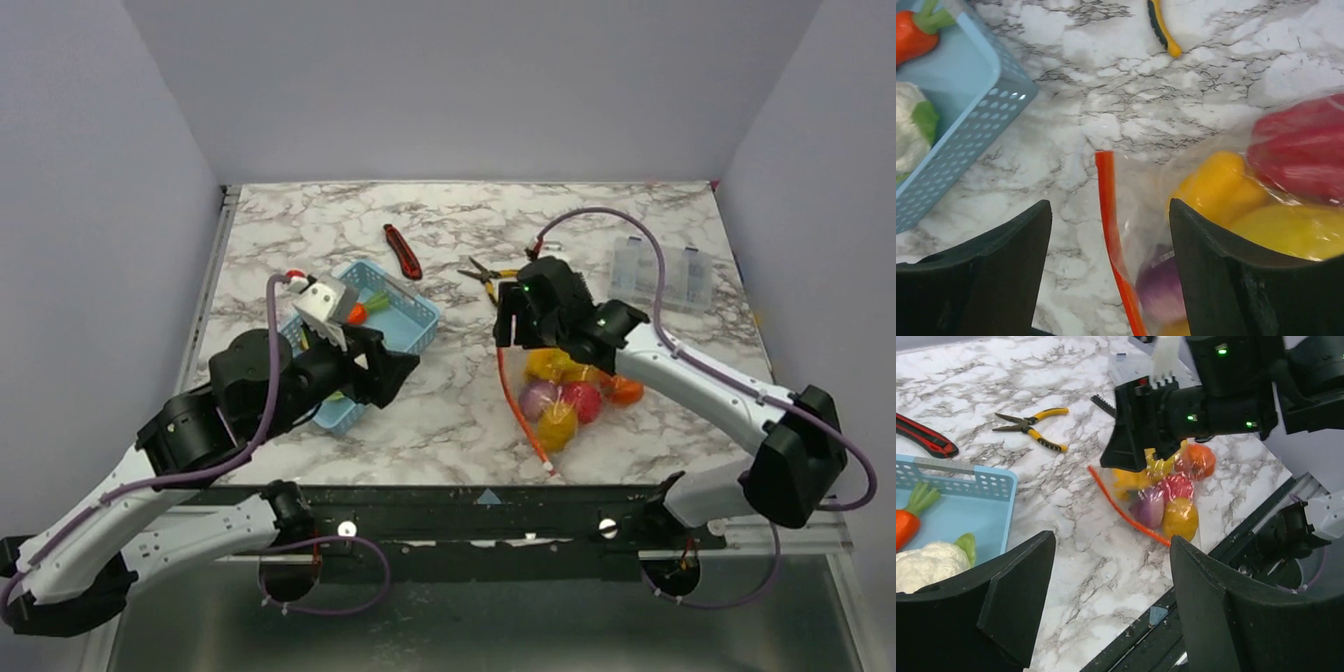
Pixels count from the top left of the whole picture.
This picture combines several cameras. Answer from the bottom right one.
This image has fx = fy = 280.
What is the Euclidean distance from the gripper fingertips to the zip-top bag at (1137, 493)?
roughly 36 centimeters

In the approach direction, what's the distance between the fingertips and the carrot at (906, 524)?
roughly 15 centimeters

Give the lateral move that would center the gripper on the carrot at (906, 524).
left 31 centimeters

